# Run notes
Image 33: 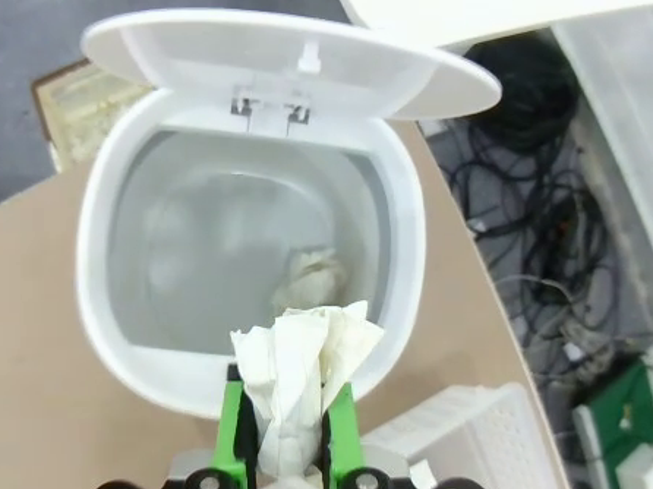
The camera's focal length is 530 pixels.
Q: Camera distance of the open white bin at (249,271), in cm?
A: 32.0 centimetres
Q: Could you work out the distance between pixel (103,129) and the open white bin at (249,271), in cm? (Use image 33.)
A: 94.0 centimetres
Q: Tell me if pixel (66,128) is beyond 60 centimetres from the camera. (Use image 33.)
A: yes
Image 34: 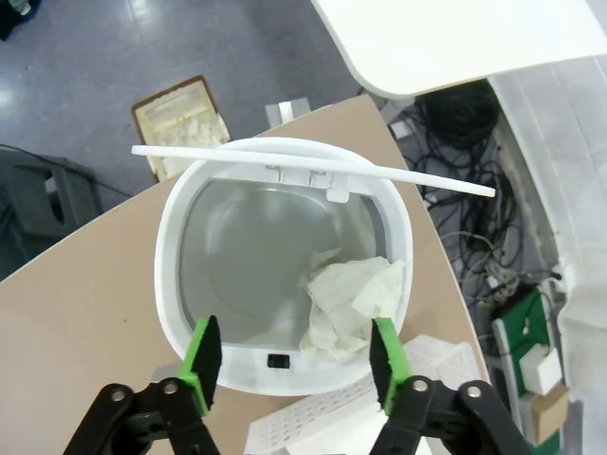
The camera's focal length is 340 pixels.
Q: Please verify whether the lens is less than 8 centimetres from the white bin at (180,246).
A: no
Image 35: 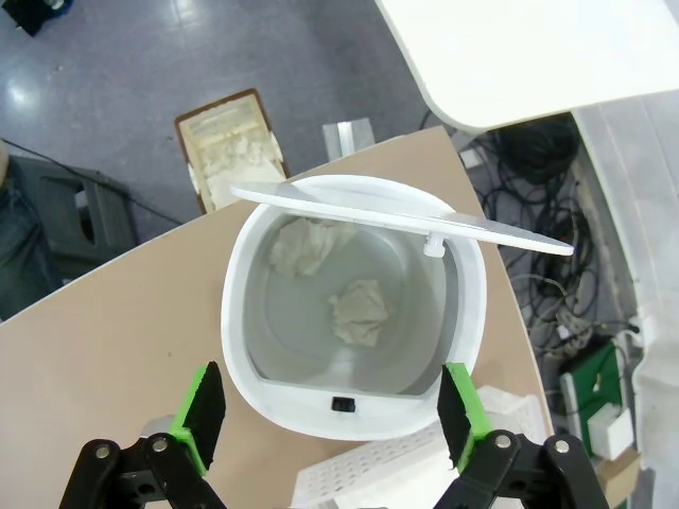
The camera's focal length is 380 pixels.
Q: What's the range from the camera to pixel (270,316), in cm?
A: 29.8 centimetres
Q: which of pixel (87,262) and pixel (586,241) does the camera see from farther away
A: pixel (586,241)
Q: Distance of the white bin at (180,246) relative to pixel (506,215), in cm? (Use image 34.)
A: 144.9 centimetres
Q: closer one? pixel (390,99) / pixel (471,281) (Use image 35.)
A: pixel (471,281)
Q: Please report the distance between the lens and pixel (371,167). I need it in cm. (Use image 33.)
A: 23.4 centimetres
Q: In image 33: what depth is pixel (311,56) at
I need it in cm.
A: 10.5 centimetres
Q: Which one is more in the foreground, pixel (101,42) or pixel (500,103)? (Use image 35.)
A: pixel (500,103)
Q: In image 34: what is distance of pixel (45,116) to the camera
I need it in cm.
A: 104.7 centimetres
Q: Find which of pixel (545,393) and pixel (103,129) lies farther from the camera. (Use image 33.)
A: pixel (545,393)
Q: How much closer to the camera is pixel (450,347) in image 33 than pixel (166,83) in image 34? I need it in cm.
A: 77.3 centimetres
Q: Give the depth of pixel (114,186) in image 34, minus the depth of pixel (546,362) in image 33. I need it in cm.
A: -22.6 centimetres
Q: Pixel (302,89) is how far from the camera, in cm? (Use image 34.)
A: 119.4 centimetres
